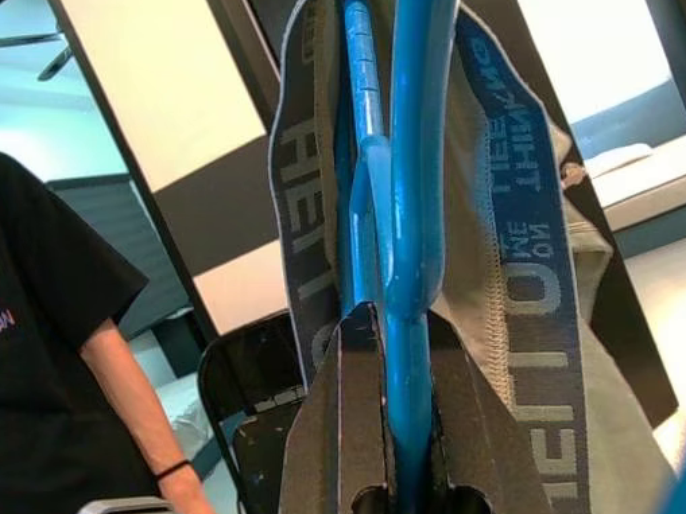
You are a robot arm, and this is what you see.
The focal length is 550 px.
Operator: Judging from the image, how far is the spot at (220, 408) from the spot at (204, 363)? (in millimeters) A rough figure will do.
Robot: 105 millimeters
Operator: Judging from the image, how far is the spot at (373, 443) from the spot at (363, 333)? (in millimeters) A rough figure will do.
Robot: 19 millimeters
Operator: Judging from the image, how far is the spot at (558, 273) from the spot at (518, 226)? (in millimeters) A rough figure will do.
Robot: 16 millimeters
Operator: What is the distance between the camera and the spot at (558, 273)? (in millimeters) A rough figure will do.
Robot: 139 millimeters
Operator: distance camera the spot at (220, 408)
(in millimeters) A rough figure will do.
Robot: 1185 millimeters
